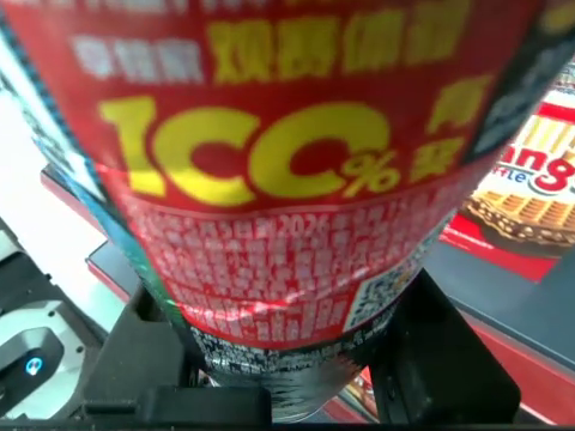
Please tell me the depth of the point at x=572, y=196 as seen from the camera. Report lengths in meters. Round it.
0.24 m.
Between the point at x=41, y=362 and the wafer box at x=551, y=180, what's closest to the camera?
The wafer box at x=551, y=180.
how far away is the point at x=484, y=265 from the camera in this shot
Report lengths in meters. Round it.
0.31 m.
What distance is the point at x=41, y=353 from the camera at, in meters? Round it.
0.37 m.
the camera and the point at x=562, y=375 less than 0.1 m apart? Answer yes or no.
No.
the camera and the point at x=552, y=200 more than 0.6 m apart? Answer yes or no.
No.
